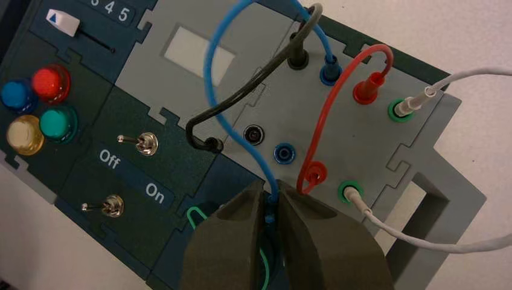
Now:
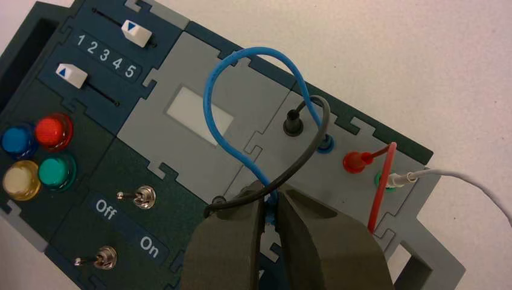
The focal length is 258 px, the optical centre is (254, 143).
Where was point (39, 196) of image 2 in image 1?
[44, 150]
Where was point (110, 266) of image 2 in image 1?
[118, 213]
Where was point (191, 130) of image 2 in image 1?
[190, 71]
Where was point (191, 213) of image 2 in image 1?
[195, 157]
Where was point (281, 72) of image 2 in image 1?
[282, 2]
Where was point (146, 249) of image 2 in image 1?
[152, 196]
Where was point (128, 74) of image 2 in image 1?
[121, 18]
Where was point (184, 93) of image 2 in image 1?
[181, 34]
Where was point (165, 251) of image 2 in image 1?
[171, 196]
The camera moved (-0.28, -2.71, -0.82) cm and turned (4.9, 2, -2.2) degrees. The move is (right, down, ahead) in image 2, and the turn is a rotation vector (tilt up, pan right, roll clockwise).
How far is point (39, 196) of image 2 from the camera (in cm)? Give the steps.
In image 1: (44, 150)
Lens distortion: small
With the camera's turn undone = (44, 150) rotated by (-4.9, -2, 2.2) degrees = (27, 164)
Shift in y = 164 - 196 = -32 px
Pixels from centre = 164 - 143 = 21 px
Depth = (focal length * move down - pixels from centre * move ahead) / shift = (258 * (-2.71) - 21 * (-0.82)) / (-32) = (-699.18 - (-17.22)) / (-32) = -681.96 / (-32) = 21.3 cm
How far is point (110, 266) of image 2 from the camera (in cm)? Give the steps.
In image 1: (118, 213)
Lens distortion: small
With the camera's turn undone = (118, 213) rotated by (-4.9, -2, 2.2) degrees = (99, 233)
Shift in y = 233 - 266 = -33 px
Pixels from centre = 233 - 143 = 90 px
Depth = (focal length * move down - pixels from centre * move ahead) / shift = (258 * (-2.71) - 90 * (-0.82)) / (-33) = (-699.18 - (-73.8)) / (-33) = -625.38 / (-33) = 19.0 cm
